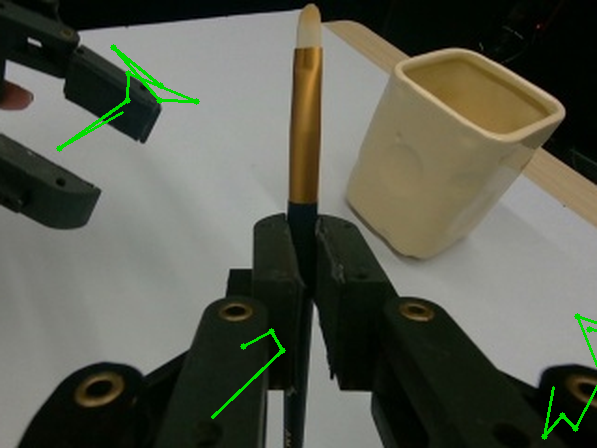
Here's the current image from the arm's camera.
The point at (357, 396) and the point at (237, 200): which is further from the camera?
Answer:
the point at (237, 200)
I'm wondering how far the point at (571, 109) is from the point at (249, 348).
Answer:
around 1980 millimetres
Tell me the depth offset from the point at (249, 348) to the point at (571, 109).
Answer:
around 1601 millimetres
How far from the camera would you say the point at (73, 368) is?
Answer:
around 195 millimetres
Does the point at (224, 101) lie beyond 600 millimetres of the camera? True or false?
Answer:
false
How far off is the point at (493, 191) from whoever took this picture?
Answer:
around 253 millimetres
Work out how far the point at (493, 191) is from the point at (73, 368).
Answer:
around 254 millimetres
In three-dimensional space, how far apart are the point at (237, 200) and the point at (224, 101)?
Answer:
around 129 millimetres
